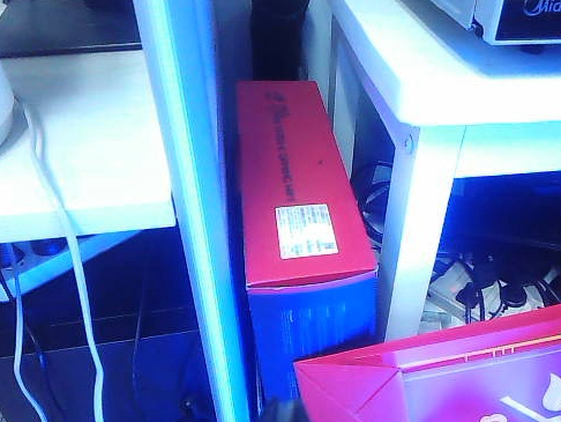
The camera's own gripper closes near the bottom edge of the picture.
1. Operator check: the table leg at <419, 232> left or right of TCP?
Right.
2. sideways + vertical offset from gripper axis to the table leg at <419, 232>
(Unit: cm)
8.1cm right and 17.6cm down.
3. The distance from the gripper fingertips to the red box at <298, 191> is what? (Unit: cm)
42.6cm.
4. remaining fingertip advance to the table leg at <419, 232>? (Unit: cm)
33.2cm.
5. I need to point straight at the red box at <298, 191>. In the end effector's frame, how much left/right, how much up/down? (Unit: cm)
3.3cm left and 16.6cm down.
